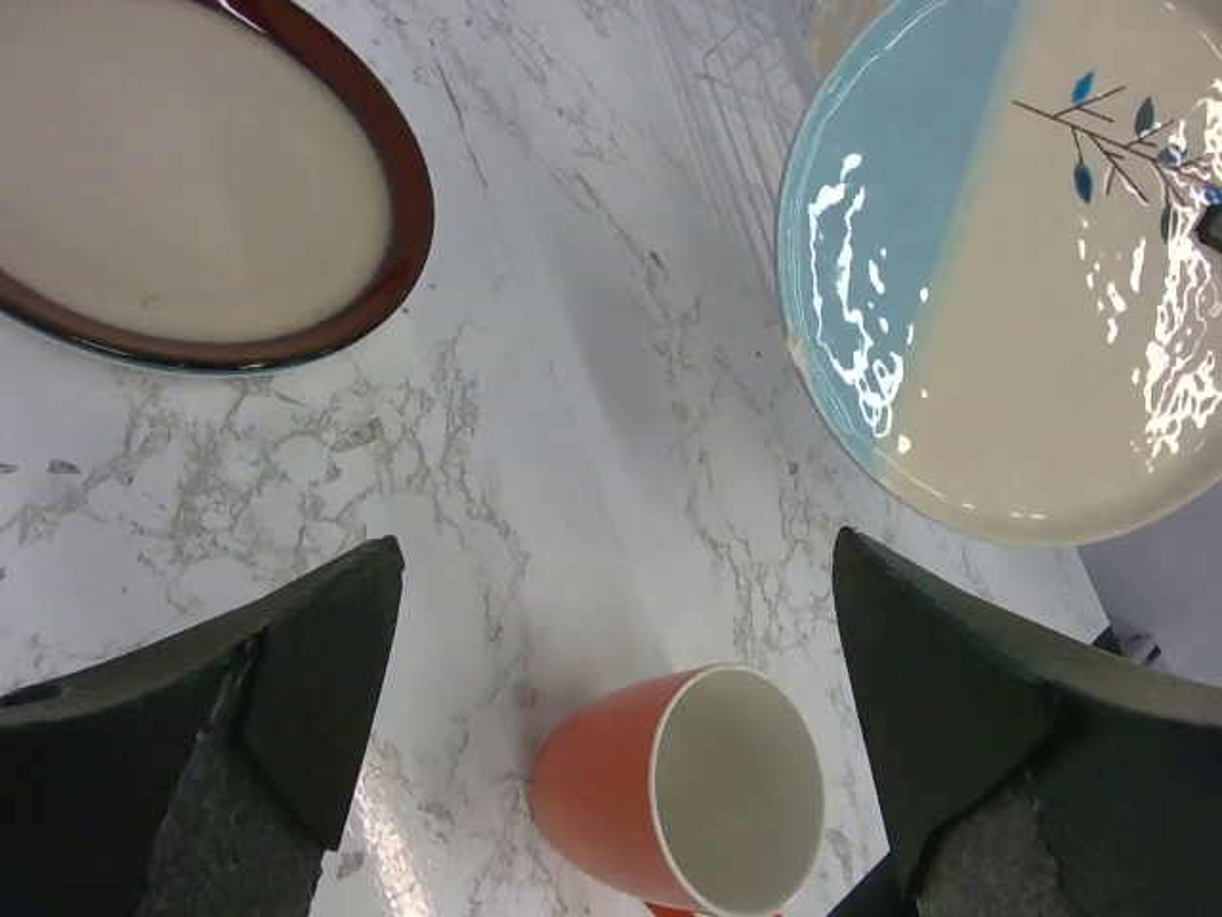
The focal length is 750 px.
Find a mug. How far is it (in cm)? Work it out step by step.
Location: (676, 788)
Edge pixels: (529, 790), (821, 790)
Apparent size = 821 - 529 = 292 px
Actual size ≈ 11.8 cm
Distance = focal length * actual size / apparent size = 750 * 11.8 / 292 = 30.3 cm
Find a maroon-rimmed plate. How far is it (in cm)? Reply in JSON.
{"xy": [281, 211], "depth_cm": 31.9}
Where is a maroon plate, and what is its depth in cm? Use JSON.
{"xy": [312, 33], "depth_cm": 34.6}
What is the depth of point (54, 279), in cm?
25.7
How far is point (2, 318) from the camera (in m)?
0.262
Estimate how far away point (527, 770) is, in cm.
31.9
